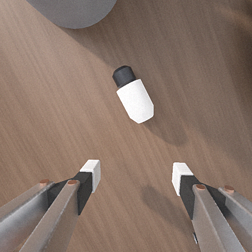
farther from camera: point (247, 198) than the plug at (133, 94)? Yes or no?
Yes
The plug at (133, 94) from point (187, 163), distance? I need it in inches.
About 3.2 inches
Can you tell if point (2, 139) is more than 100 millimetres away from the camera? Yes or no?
Yes
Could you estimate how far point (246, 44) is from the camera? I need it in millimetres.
About 114 millimetres
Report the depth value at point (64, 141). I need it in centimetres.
About 14.3 centimetres
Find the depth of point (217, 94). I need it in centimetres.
About 12.2 centimetres
